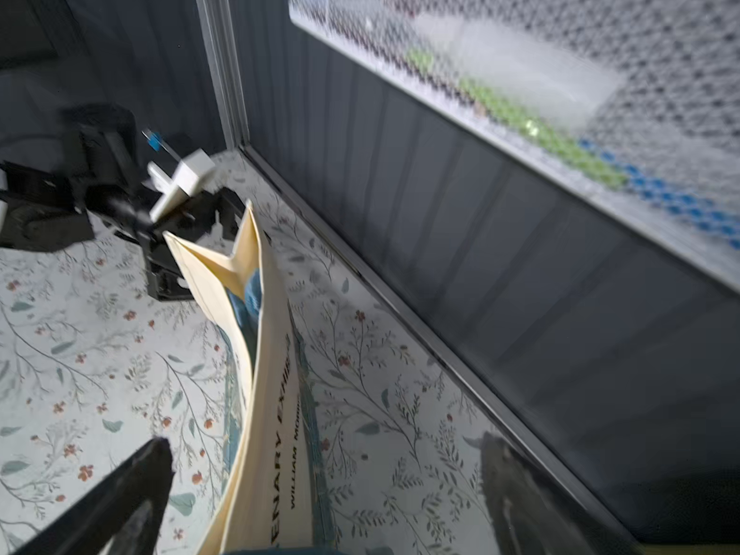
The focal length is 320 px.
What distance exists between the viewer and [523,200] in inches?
13.21

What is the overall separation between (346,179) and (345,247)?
116 mm

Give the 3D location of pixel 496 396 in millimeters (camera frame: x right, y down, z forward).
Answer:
(174, 157, 478)

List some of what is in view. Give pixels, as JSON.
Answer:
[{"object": "bag", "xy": [268, 413]}]

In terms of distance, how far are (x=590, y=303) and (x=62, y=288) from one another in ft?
2.340

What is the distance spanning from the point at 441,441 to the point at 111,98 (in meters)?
0.776

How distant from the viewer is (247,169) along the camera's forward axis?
0.671 meters

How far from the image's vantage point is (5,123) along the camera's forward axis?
1.483 feet

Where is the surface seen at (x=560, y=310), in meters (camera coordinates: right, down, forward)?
(0.194, 0.032, 0.359)

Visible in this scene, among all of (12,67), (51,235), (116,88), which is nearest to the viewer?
(51,235)

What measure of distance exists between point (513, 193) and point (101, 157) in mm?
418

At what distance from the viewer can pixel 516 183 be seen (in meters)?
0.332

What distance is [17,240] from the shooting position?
0.886 feet

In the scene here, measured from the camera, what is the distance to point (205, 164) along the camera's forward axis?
0.910ft

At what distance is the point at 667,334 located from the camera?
30.1cm

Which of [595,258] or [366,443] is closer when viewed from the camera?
[595,258]

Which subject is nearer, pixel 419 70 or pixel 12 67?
pixel 419 70

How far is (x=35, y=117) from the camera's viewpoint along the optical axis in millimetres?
474
